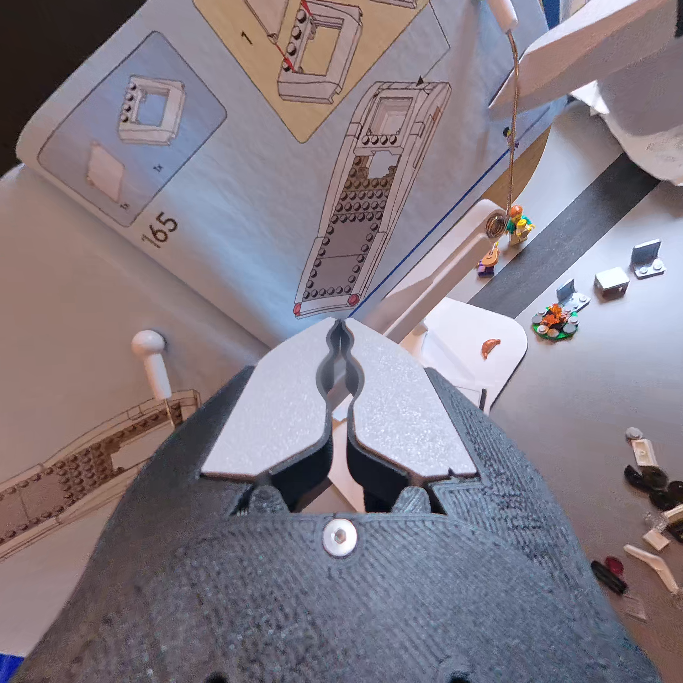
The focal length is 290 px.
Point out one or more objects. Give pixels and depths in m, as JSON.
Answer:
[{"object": "little campfire build", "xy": [554, 321], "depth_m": 0.239}, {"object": "minifigures", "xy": [517, 225], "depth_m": 0.279}, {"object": "tabletop", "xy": [591, 388], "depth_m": 0.218}]

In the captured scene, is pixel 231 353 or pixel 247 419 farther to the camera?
pixel 231 353

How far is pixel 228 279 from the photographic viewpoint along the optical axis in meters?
0.110

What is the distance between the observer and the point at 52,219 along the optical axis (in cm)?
9.0

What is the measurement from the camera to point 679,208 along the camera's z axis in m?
0.238

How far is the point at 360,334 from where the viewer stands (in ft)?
0.372

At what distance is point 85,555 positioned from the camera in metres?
0.135

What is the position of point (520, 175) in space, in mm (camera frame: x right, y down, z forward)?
(92, -86, 148)

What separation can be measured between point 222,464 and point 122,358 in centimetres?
7.6

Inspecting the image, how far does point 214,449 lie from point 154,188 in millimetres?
83

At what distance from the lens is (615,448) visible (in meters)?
0.197

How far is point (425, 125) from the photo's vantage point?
0.118 m

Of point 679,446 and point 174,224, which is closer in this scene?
point 174,224

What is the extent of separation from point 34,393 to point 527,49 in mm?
227

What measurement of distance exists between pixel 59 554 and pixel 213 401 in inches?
5.15

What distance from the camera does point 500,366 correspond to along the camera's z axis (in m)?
0.255

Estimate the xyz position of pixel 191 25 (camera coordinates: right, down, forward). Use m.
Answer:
(-0.043, -0.091, 0.083)

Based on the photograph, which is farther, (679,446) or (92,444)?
(679,446)
